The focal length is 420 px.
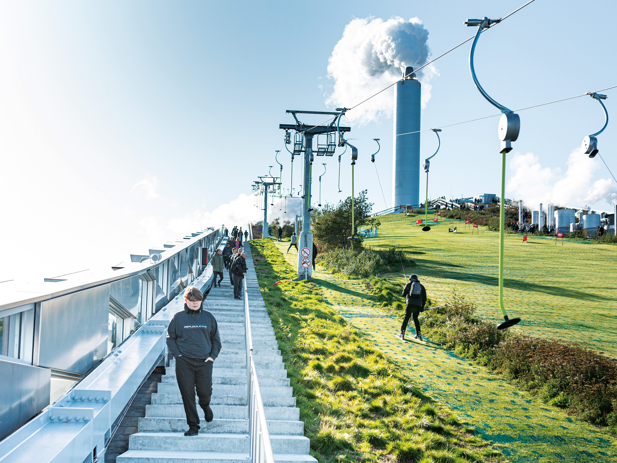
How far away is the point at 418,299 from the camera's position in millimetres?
11842

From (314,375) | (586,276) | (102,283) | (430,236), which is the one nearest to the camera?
(102,283)

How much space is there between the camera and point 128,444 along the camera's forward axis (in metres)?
4.89

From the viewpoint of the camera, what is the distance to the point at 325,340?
10.9 metres

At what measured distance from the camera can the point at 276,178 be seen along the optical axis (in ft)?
162

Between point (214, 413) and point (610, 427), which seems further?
point (610, 427)

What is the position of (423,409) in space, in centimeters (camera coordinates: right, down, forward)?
(202, 316, 751)

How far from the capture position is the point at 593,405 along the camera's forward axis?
25.4 ft

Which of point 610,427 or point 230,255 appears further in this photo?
point 230,255

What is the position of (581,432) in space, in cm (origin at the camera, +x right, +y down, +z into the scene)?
(455, 336, 720)

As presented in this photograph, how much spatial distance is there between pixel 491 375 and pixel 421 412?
318 centimetres

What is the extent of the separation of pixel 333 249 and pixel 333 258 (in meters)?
3.51

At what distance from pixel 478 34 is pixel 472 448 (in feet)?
20.3

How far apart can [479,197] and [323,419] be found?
257 ft

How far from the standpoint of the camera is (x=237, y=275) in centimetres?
1338

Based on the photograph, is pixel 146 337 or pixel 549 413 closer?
pixel 146 337

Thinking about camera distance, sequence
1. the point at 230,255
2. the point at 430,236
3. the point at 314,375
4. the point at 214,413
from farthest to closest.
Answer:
1. the point at 430,236
2. the point at 230,255
3. the point at 314,375
4. the point at 214,413

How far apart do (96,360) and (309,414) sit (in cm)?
348

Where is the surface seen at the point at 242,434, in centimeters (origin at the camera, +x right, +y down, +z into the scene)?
(-84, 258, 527)

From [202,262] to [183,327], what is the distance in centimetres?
1405

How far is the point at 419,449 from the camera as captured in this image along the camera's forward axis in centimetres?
618

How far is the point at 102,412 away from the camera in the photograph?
394 centimetres

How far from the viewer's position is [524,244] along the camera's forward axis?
107 ft
